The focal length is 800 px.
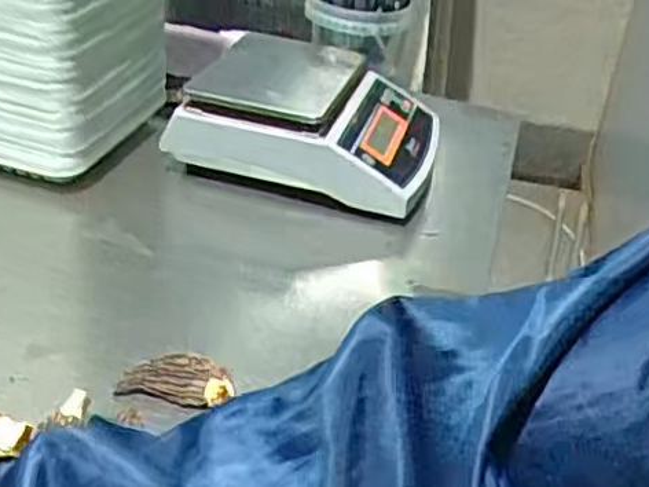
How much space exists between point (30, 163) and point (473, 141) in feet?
1.495

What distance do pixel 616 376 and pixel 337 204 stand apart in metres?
0.533

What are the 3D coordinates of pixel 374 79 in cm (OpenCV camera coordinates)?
(5.4, -17.6, 85.8)

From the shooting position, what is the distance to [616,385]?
23.3cm

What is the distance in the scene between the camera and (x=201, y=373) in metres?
0.536

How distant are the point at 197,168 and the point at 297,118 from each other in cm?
12.9

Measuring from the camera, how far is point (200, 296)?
2.091 feet

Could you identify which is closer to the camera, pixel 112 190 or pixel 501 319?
pixel 501 319

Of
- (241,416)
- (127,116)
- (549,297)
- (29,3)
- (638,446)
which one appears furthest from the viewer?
(127,116)

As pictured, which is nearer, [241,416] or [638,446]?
[638,446]

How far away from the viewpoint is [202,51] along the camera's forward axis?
39.90 inches

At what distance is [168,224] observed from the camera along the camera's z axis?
0.712 metres

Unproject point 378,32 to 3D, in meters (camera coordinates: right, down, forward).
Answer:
(0.057, -0.220, 0.833)

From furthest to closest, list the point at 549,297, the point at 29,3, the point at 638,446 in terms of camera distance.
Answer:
1. the point at 29,3
2. the point at 549,297
3. the point at 638,446

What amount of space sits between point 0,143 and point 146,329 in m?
0.260

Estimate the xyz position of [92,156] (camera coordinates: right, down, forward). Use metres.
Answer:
(-0.212, -0.080, 0.734)

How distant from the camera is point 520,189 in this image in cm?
222.3

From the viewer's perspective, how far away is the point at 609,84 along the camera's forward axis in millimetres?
2101

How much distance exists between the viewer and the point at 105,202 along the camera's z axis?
70.8cm

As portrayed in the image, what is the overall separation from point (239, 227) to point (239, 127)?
0.096 metres

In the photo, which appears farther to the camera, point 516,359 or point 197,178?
point 197,178

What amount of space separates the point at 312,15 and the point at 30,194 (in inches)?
13.40

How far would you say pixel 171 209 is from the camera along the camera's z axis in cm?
72.8
